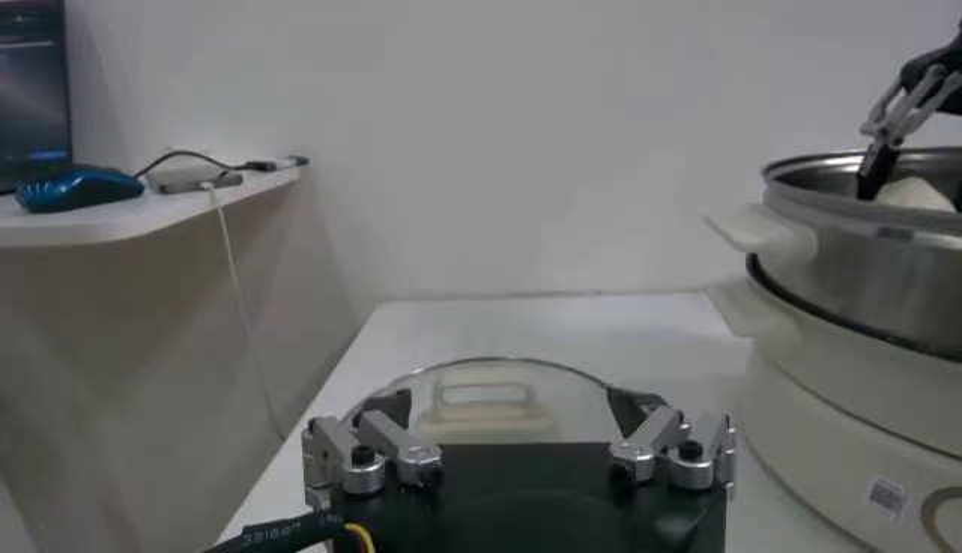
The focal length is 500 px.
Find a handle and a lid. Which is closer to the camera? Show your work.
Handle: pixel (756, 229), depth ≈ 31.7 cm
Lid: pixel (486, 400), depth ≈ 42.8 cm
Compare the depths: 31.7 < 42.8
Closer: handle
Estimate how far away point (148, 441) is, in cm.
90.1
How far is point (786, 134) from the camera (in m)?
0.641
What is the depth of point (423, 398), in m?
0.501
